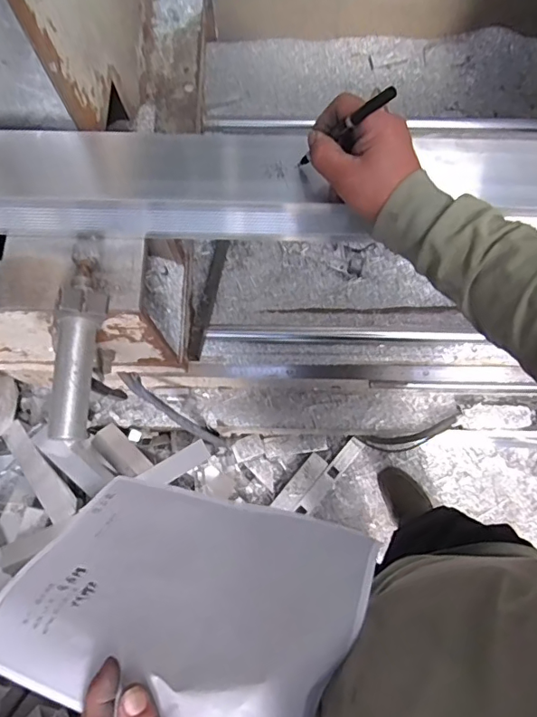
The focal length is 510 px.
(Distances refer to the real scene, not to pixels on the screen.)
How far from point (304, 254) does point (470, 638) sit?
0.865 metres

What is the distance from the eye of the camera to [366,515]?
4.445ft

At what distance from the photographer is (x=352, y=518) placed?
4.445ft

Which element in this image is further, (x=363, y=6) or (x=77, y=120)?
(x=363, y=6)

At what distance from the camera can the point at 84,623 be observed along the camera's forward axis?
409mm

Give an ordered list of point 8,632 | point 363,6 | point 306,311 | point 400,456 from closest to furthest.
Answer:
point 8,632
point 306,311
point 400,456
point 363,6

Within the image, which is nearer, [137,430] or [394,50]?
[137,430]

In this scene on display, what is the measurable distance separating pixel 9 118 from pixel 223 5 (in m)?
1.280

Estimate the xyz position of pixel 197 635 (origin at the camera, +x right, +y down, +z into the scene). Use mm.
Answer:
(-54, 210, 385)

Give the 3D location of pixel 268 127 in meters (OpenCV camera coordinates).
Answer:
(0.001, -0.474, 1.039)

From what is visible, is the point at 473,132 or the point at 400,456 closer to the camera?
the point at 473,132

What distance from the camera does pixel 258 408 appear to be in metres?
1.214

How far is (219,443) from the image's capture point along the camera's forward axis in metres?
1.258

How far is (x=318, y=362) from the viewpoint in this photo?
968mm

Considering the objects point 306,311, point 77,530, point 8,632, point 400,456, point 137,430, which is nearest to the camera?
point 8,632

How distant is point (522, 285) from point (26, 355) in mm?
686

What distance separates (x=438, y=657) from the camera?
0.309m

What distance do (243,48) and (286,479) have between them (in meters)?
1.399

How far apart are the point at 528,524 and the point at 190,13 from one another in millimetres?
1453

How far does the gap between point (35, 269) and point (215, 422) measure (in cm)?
70.9

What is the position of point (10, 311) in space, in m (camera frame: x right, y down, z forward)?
(-0.299, -0.054, 0.586)

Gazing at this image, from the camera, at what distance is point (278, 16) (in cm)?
157.1

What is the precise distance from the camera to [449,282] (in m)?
0.437
